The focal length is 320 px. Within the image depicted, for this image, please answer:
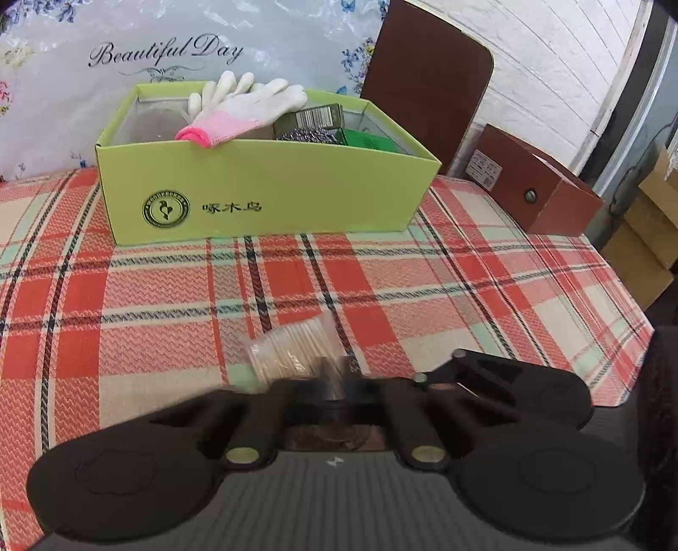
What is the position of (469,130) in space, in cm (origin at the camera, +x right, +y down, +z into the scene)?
(23.7, -27.4, 46.8)

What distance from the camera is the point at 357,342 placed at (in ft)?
0.703

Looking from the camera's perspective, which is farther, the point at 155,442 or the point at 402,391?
the point at 402,391

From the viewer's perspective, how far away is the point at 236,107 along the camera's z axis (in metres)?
0.212

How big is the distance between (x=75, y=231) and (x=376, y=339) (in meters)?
0.266

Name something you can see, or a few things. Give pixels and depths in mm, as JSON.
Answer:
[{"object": "brown box", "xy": [538, 187], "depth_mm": 393}, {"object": "brown board", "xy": [428, 81], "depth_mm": 357}, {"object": "green box", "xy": [263, 191], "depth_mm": 222}]

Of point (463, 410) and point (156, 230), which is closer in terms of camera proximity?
point (463, 410)

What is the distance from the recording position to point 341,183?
0.241m

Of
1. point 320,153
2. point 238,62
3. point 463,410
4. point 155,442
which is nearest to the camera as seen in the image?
point 155,442

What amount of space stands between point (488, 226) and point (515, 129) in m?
0.295

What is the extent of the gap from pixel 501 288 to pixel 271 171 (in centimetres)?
26.8

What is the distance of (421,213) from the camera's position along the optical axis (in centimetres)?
35.8

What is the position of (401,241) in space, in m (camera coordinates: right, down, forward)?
(0.067, -0.046, 0.312)

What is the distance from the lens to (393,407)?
8.3cm

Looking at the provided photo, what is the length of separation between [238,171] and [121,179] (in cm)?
8.3

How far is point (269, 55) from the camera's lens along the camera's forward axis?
0.889 feet

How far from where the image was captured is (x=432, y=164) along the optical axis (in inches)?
10.10

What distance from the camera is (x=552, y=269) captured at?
395 mm
